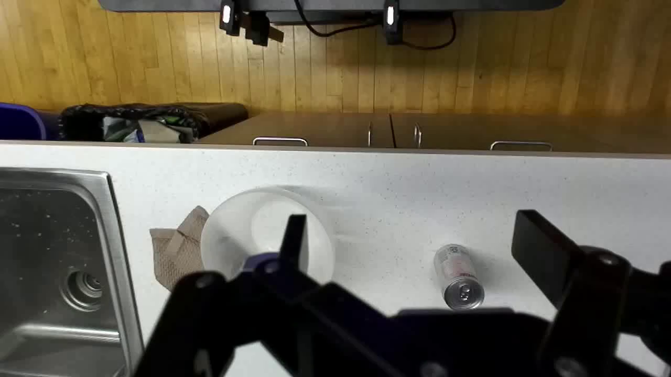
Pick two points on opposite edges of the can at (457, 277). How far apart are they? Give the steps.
Physical size ≈ 5.2 cm
Edge pixels: (441, 285), (474, 270)
Size in the image = √((474 - 441)² + (285 - 270)²) = 36 px
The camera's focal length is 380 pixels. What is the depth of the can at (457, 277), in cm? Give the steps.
Distance from the camera = focal length · physical size / size in the image = 380 · 5.2 / 36 = 54.9 cm
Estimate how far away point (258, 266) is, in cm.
11.7
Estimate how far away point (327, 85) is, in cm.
140.5
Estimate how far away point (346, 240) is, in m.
0.630
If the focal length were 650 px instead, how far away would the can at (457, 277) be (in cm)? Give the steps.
Distance from the camera = focal length · physical size / size in the image = 650 · 5.2 / 36 = 93.9 cm
